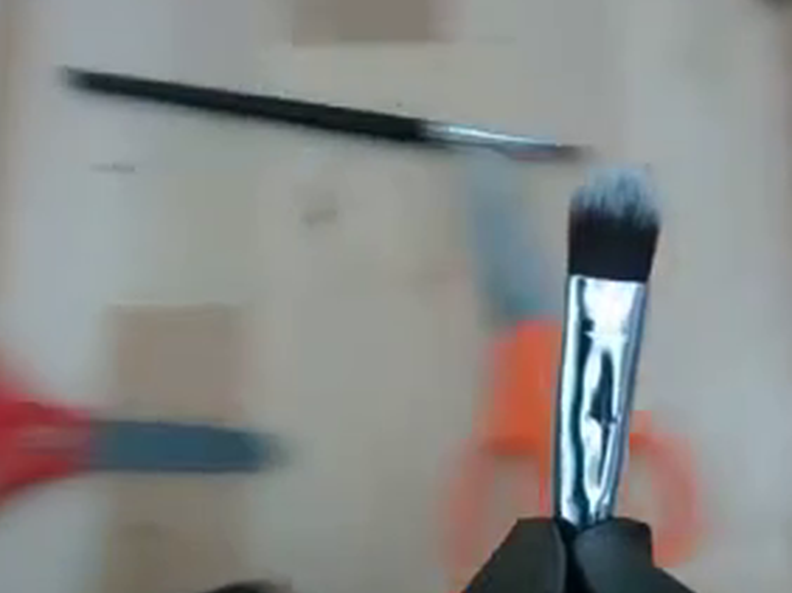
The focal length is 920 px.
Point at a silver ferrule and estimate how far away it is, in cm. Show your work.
Location: (605, 302)
Endpoints: (577, 527), (608, 282)
Size in pixels = sqrt((608 - 577)**2 + (527 - 282)**2) = 247 px
True size ~ 2.7 cm
Depth = focal length * true size / size in pixels = 920 * 2.7 / 247 = 10.1 cm
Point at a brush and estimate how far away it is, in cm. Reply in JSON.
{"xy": [605, 375], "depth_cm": 10.1}
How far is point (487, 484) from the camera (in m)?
0.225
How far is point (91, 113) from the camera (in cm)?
24.9
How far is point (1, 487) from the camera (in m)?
0.230
